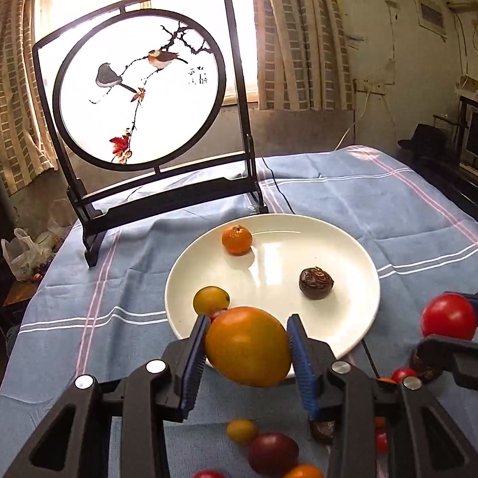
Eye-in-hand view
For the red tomato at (448,315) to get to the small yellow fruit at (210,300), it must be dragged across the image to the left.
The answer for where the blue striped cloth at (390,206) is vertically in the image relative to the red tomato at (448,315) is up.
Along the camera's depth axis, the blue striped cloth at (390,206) relative to the big orange-yellow tomato at (246,344) is farther.
